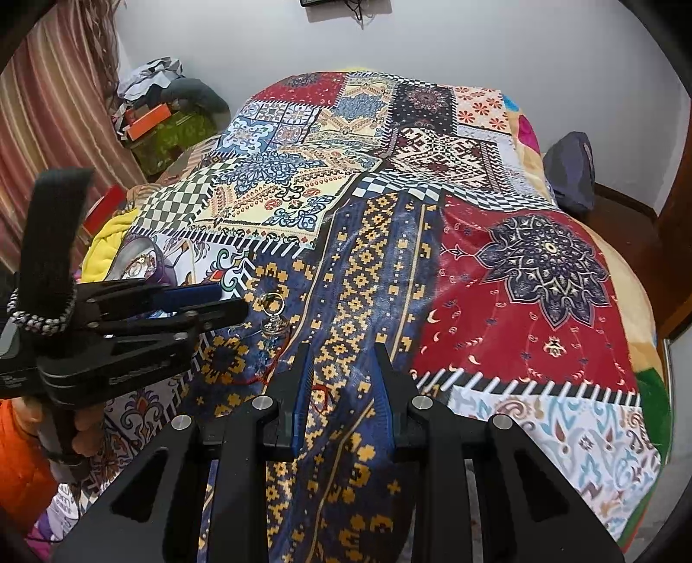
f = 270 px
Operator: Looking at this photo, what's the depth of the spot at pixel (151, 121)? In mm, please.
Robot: Somewhere near 1033 millimetres.
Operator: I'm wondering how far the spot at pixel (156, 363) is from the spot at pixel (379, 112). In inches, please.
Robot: The distance is about 23.9 inches.
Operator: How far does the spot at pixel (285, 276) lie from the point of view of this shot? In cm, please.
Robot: That's 21.4 centimetres.
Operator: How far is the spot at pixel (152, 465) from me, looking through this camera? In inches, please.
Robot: Roughly 1.8 inches from the viewpoint.
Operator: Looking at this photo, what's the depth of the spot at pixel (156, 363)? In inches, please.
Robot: Looks like 3.9 inches.
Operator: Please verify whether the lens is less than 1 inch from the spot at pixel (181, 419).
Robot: No
